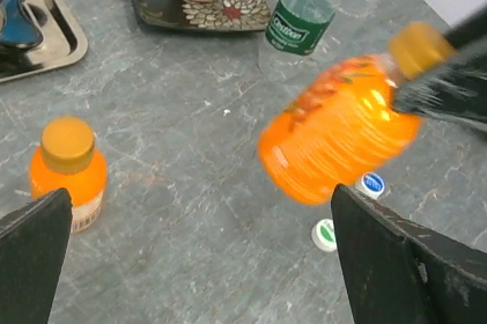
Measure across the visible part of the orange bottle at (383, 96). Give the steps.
Physical size ~ 12.0 cm
Edge pixels: (268, 174), (453, 50)
Size in pixels = sqrt((453 - 268)**2 + (174 - 50)**2) = 223 px
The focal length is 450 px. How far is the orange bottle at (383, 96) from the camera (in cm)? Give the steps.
Depth = focal length * physical size / size in pixels = 450 * 12.0 / 223 = 24.2 cm
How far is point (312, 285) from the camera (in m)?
0.450
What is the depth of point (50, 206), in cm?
12.9
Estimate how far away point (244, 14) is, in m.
0.650
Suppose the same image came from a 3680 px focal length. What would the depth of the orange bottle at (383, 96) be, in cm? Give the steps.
Depth = focal length * physical size / size in pixels = 3680 * 12.0 / 223 = 198.0 cm
